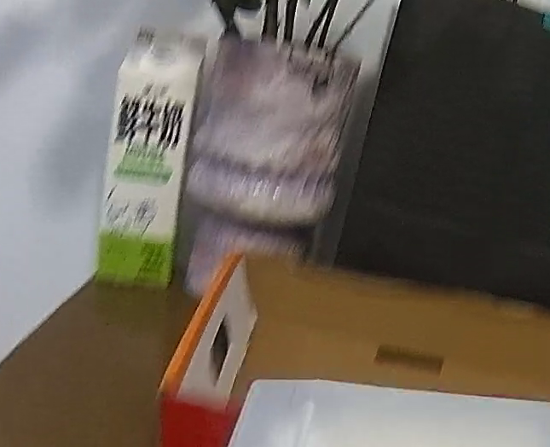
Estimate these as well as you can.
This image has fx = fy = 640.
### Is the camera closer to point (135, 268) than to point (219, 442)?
No

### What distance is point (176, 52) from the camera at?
56.6 centimeters

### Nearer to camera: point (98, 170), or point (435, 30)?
Point (435, 30)

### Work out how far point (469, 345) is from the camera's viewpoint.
53.0 centimeters

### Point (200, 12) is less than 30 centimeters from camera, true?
No

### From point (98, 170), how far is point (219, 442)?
45.0 centimeters

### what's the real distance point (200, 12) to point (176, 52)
9.7 centimeters

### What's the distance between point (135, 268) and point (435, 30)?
34.6 centimeters

